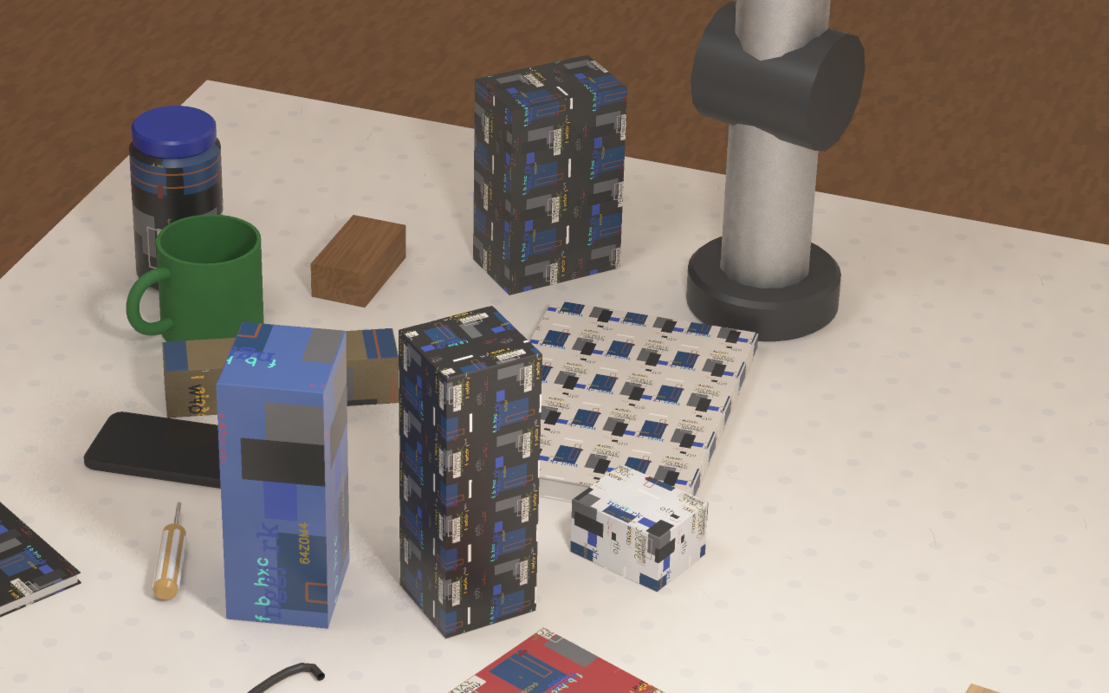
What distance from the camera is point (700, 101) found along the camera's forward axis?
7.132ft

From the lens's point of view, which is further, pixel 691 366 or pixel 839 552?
pixel 691 366

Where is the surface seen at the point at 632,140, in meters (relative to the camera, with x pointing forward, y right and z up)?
(3.918, 0.106, 0.277)

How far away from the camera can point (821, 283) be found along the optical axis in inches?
88.19

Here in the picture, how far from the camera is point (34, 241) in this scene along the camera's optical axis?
11.962 ft

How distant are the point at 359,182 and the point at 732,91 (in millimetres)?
415

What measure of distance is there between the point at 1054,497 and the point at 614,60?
2.15 m

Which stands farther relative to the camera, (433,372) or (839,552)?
(839,552)

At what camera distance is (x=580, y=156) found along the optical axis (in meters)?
2.25

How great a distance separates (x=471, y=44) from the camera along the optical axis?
13.649 ft

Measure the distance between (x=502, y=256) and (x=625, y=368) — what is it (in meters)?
0.17

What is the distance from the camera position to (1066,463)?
2.10 metres

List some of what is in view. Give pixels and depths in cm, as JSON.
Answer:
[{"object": "box", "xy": [284, 474], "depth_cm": 184.9}, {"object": "book", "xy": [633, 396], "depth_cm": 212.8}]

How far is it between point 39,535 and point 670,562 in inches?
17.00

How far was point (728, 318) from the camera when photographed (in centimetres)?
222.6

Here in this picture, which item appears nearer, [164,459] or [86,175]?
[164,459]

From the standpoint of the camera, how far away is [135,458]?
2.06 meters

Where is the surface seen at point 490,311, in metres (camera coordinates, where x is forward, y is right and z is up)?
(1.868, -0.041, 0.023)
